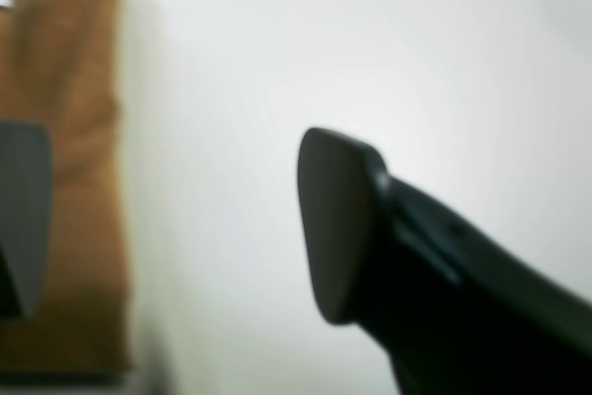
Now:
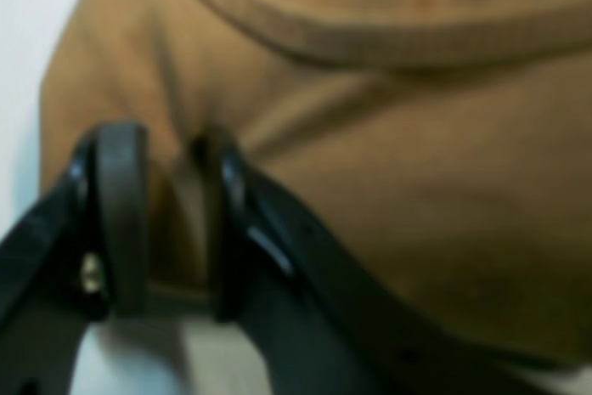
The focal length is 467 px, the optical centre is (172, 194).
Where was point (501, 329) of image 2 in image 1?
[55, 363]
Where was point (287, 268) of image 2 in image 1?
on the gripper
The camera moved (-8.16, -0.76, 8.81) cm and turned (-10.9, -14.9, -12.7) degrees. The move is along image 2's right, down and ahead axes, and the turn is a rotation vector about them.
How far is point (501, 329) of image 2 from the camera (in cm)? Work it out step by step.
Same point in image 1: (55, 363)
Lens distortion: small
Without the rotation = (55, 363) rotated by (10.9, 14.9, 12.7) degrees = (159, 250)
Parallax in x = 159 − 501 = -342 px
Pixels from centre = 159 − 172 = -13 px
Depth = (focal length × move right − pixels from centre × move ahead) / parallax = (467 × (-8.16) − (-13) × 8.81) / (-342) = (-3810.72 − (-114.53)) / (-342) = -3696.19 / (-342) = 10.8 cm
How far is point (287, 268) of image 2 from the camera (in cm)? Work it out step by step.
Same point in image 1: it moves with the camera, so can't triangulate
Depth ≈ 7.4 cm
